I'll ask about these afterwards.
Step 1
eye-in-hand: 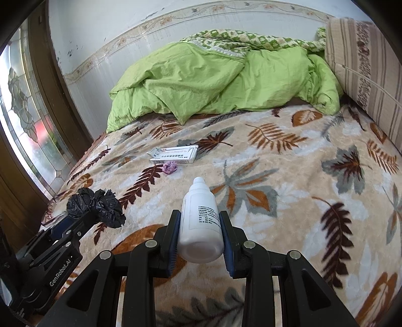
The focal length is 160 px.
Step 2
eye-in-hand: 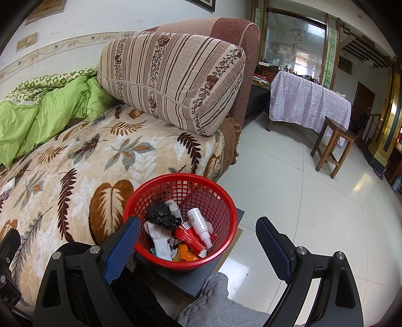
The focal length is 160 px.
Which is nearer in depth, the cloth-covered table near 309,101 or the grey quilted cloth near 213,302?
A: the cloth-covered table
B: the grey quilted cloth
B
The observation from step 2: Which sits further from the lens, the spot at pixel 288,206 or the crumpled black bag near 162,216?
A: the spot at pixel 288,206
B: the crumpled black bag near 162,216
A
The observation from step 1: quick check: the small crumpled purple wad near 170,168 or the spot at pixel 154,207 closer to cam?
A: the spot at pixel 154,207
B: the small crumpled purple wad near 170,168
A
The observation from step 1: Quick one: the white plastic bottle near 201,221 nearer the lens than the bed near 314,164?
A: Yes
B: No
A
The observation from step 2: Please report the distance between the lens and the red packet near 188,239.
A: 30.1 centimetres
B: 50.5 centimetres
A
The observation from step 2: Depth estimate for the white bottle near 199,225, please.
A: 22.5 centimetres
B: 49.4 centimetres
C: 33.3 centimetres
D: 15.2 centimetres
C
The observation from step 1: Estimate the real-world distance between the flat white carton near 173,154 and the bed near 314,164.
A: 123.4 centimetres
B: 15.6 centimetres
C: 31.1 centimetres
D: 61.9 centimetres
C
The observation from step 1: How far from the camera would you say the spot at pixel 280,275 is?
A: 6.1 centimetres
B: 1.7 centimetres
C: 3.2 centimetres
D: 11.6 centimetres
A
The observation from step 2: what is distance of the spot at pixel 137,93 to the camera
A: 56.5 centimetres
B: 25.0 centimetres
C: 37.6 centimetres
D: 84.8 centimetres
A
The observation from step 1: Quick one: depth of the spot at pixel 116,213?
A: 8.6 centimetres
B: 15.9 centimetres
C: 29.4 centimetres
B
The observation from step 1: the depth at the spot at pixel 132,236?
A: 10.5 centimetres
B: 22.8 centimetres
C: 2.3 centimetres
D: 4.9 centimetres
B
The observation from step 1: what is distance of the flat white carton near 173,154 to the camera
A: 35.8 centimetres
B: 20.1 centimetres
A
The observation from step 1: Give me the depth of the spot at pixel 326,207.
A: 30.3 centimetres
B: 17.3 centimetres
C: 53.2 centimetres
B
